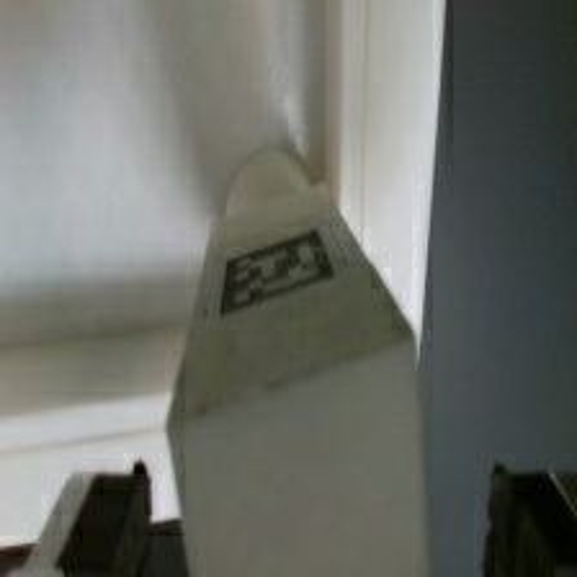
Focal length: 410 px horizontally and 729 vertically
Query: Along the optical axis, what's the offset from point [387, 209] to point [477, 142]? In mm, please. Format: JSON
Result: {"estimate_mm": 29}
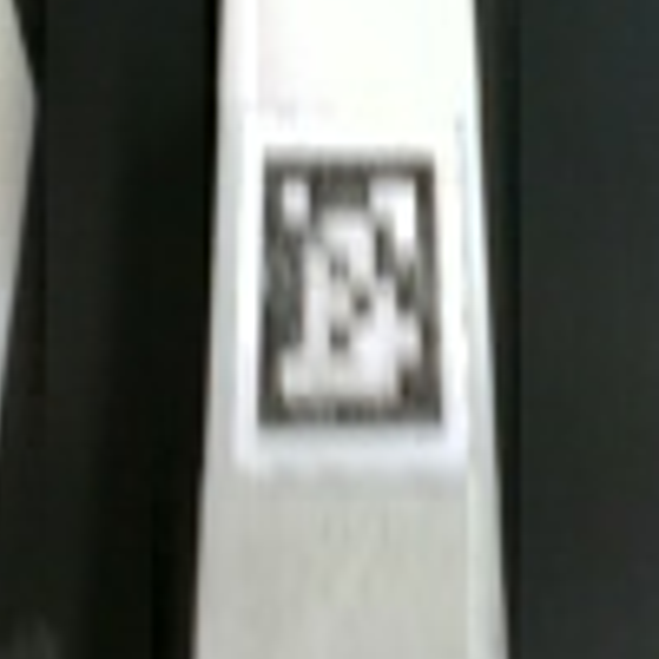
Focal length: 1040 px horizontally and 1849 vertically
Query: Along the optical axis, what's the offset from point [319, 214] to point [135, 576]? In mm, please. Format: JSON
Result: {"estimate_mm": 22}
